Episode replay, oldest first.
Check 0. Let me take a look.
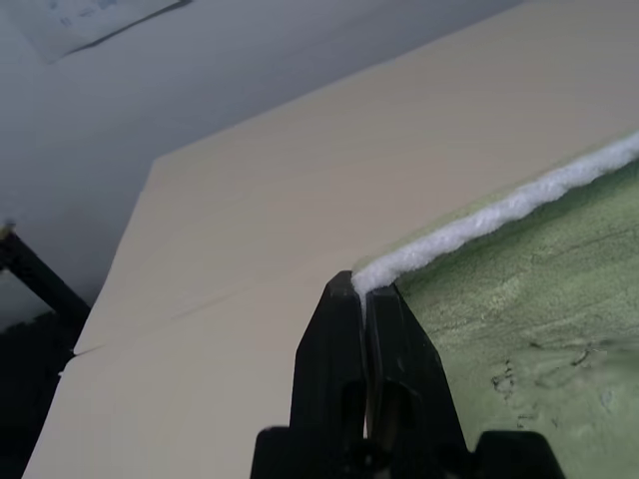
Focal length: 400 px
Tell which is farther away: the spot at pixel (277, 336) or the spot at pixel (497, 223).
the spot at pixel (277, 336)
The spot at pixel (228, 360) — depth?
around 35.0 centimetres
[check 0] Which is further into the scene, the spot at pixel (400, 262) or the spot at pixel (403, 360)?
the spot at pixel (400, 262)
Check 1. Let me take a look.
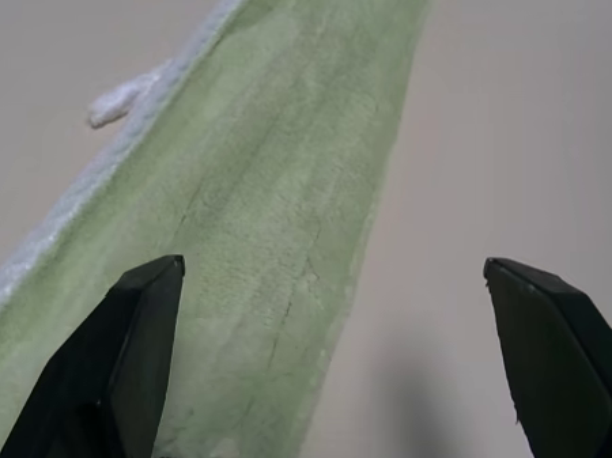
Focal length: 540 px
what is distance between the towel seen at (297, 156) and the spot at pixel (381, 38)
around 9.9 centimetres
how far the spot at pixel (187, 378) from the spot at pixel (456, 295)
around 9.4 centimetres
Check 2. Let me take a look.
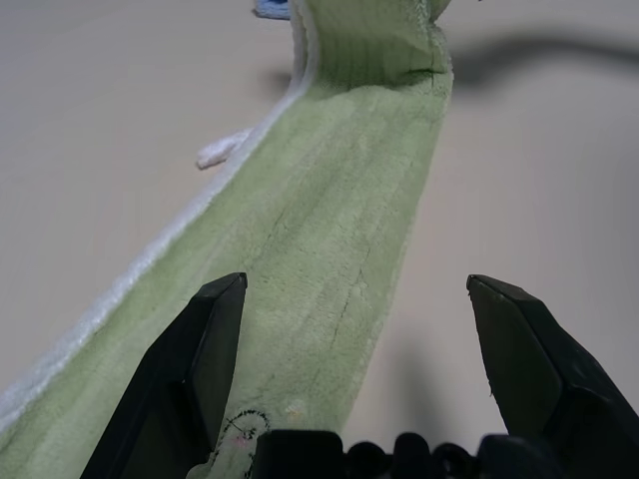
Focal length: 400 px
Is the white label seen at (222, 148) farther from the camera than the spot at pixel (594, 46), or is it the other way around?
the spot at pixel (594, 46)
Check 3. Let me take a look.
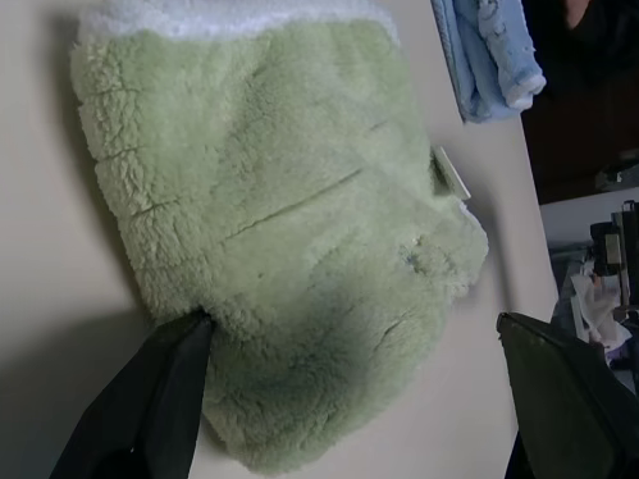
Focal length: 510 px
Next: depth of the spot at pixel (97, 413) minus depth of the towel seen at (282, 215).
around -5.3 centimetres
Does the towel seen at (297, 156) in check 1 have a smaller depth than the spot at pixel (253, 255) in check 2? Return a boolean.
false
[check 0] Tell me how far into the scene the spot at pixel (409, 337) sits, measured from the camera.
around 8.5 centimetres
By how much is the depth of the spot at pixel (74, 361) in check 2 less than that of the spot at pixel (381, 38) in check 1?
11.3 centimetres
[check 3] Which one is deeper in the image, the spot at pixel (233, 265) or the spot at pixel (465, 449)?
the spot at pixel (465, 449)
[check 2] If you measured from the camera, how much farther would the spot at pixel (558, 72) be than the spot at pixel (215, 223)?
around 12.8 centimetres
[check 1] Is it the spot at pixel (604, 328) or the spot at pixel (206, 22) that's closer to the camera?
the spot at pixel (604, 328)
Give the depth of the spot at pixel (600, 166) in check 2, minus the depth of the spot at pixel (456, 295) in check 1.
5.8 centimetres
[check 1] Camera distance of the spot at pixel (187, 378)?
around 15.3 centimetres
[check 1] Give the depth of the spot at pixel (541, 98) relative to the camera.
around 25.4 centimetres
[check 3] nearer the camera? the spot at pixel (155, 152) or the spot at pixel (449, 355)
the spot at pixel (155, 152)
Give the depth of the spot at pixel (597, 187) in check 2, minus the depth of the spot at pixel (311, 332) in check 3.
9.7 centimetres
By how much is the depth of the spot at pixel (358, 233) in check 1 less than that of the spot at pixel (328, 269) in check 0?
20.0 centimetres
